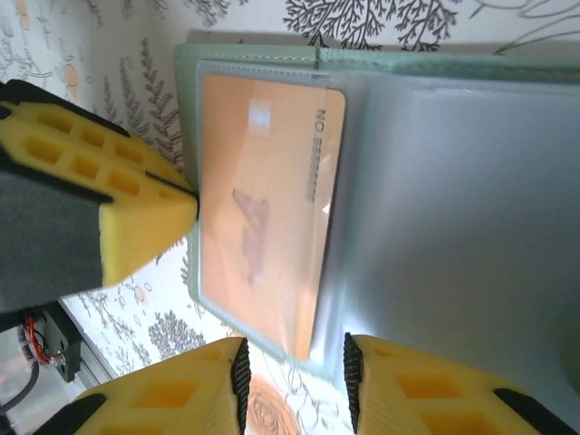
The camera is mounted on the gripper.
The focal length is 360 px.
Q: How far into the scene is the orange card at (263, 200), counting from the camera? Use metres. Digits only.
A: 0.111
Q: How far back from the lens is the spot at (353, 265)? Use metres. Digits only.
A: 0.102
Q: I'd like to know the distance between the spot at (105, 270) and the orange card at (263, 200). Use metres. Digits only.
A: 0.056
Q: Please report the distance between the lens and the spot at (478, 22). Use metres. Digits only.
A: 0.072
